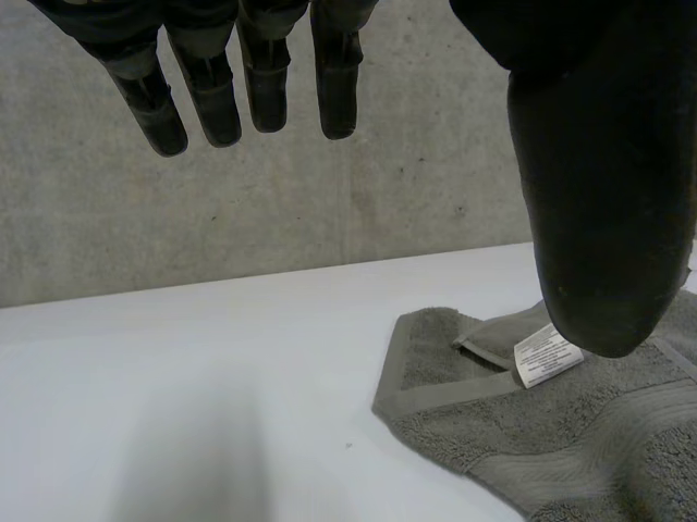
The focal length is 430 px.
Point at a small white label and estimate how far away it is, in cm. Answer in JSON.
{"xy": [546, 353], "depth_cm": 31.9}
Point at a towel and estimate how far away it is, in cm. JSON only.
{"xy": [594, 445], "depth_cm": 26.1}
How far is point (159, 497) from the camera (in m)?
0.261
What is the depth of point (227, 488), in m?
0.267
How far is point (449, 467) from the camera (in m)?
0.279
